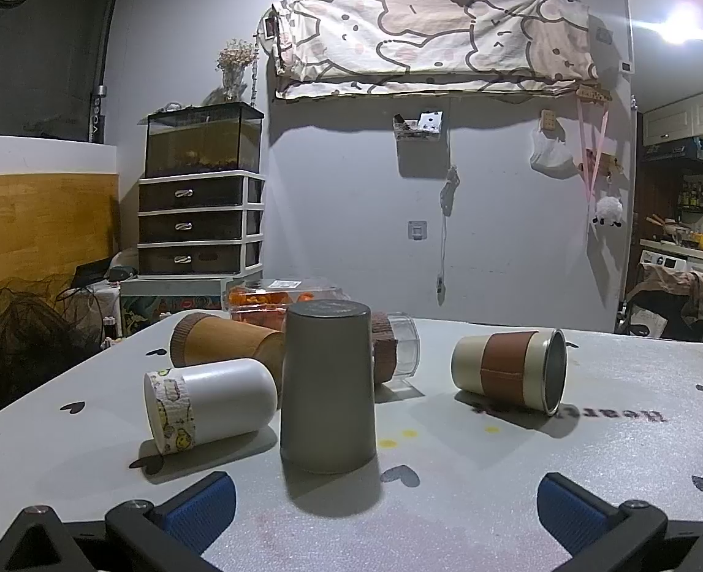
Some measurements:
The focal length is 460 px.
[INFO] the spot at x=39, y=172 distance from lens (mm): 1063
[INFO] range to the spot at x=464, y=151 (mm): 1281
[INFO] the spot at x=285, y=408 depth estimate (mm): 316
